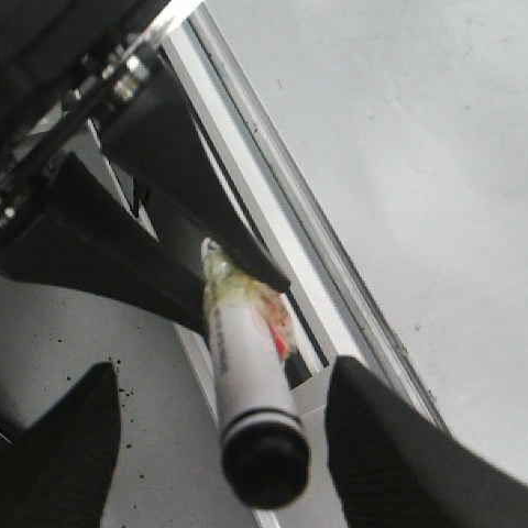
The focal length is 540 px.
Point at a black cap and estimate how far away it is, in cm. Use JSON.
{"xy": [265, 455], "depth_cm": 9.3}
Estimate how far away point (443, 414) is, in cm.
25.2
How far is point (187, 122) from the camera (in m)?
0.14
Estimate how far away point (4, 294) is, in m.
1.15
